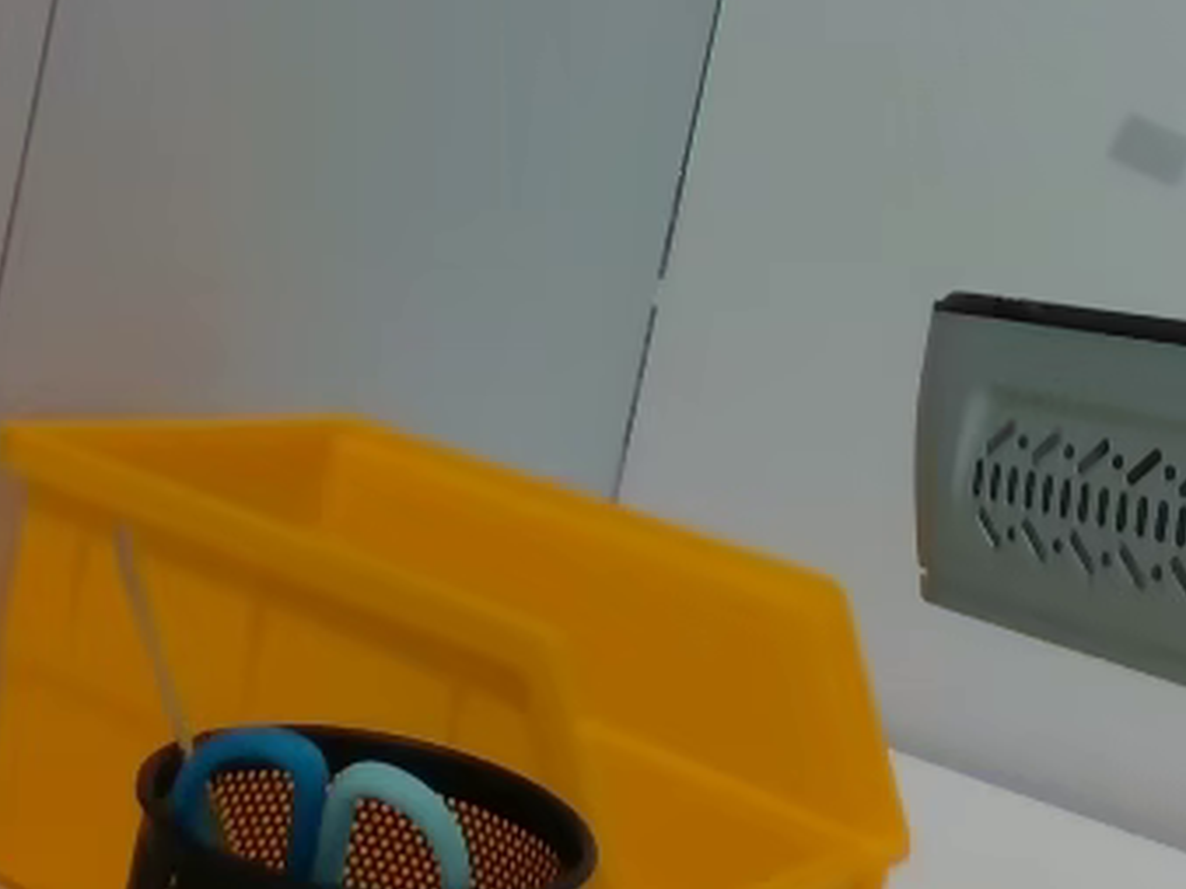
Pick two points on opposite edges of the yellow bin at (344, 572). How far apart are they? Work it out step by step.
Actual span: about 23.5 cm
Opposite edges: (6, 649), (888, 759)
Span in pixels = sqrt((888 - 6)^2 + (759 - 649)^2) = 889 px
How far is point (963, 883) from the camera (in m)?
0.737
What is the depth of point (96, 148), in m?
0.609
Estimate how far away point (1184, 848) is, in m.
0.848
